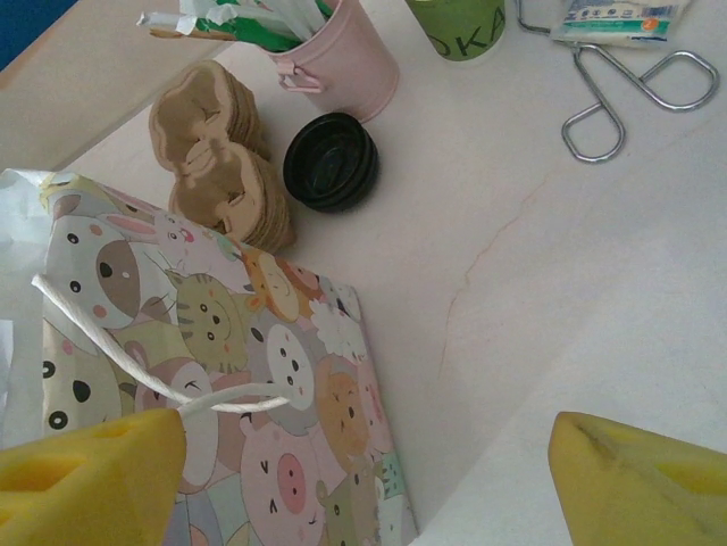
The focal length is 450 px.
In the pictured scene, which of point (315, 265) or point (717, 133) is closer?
point (717, 133)

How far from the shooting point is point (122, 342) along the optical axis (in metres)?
0.169

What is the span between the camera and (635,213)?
32.0 cm

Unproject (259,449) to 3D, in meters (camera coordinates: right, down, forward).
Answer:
(-0.047, 0.082, 0.206)

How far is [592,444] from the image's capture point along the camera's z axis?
0.257 feet

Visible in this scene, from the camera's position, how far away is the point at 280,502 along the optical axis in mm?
203

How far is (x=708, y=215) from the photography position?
0.982 feet

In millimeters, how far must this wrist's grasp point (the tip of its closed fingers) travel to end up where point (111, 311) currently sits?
125

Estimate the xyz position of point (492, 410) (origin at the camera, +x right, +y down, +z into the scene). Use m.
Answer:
(0.097, 0.102, 0.331)

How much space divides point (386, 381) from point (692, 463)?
30.9 centimetres

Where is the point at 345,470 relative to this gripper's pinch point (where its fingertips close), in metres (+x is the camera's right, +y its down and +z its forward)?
(-0.010, 0.082, 0.167)

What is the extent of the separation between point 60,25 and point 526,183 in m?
0.592

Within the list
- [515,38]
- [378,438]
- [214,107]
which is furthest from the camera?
[214,107]

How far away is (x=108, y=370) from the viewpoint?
0.159 meters

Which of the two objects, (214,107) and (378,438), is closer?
(378,438)

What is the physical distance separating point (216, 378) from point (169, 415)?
4.72 inches

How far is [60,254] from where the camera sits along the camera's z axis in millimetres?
161

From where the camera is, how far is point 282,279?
0.973ft

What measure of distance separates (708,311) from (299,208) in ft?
1.145

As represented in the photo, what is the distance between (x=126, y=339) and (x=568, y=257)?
0.297 meters

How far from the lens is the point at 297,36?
13.45 inches

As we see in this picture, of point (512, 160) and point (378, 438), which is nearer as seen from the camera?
point (378, 438)

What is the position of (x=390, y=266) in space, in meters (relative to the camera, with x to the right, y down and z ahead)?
(0.026, -0.006, 0.398)

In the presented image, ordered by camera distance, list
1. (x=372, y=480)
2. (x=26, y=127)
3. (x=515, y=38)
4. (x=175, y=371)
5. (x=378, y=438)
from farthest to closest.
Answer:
(x=26, y=127) → (x=515, y=38) → (x=378, y=438) → (x=372, y=480) → (x=175, y=371)

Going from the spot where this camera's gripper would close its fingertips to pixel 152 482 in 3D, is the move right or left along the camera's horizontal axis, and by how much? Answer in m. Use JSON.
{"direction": "left", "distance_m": 0.040}

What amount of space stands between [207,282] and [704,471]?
0.206m

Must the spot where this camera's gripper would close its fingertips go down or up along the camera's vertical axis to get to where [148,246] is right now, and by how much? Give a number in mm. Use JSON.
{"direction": "up", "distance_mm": 46}
